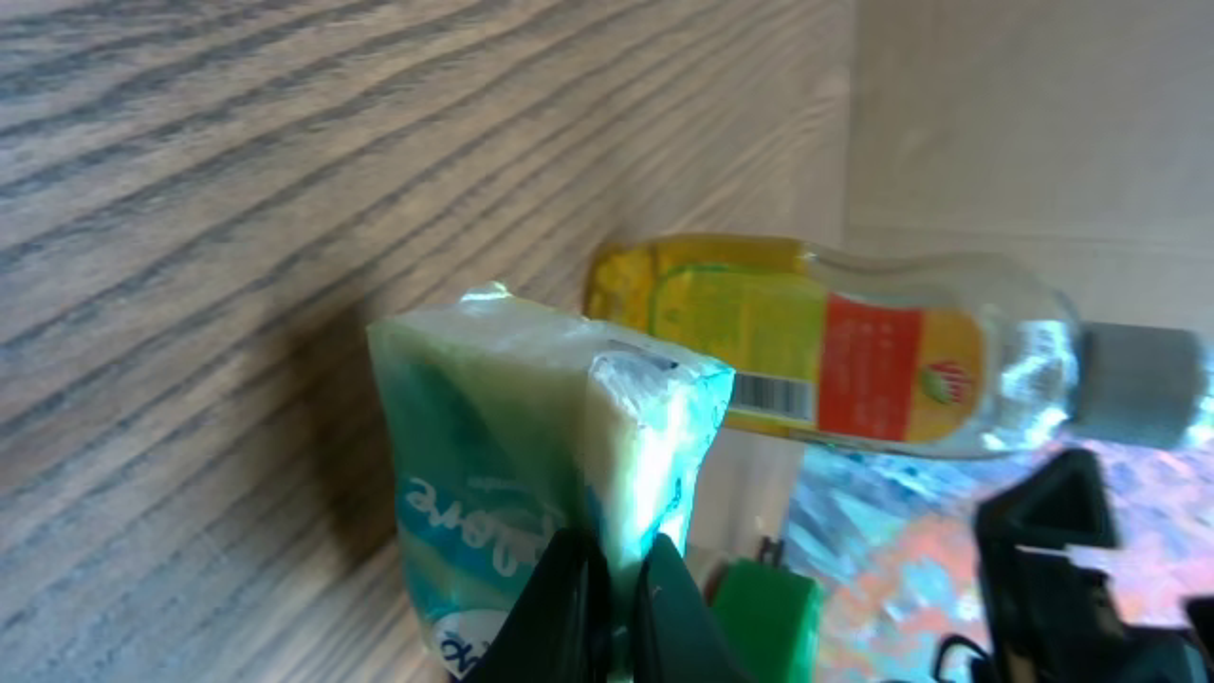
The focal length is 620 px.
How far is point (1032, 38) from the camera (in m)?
0.675
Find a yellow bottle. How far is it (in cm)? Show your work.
Pixel: (907, 357)
Edge pixels: (892, 451), (907, 260)
Size in pixels = sqrt((907 - 892)**2 + (451 - 260)**2) = 192 px
True size ~ 5.5 cm
Depth = focal length * true size / size in pixels = 620 * 5.5 / 192 = 17.8 cm
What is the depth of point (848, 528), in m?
1.023
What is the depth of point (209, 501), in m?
0.099
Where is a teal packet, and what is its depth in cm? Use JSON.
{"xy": [554, 414], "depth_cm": 8.4}
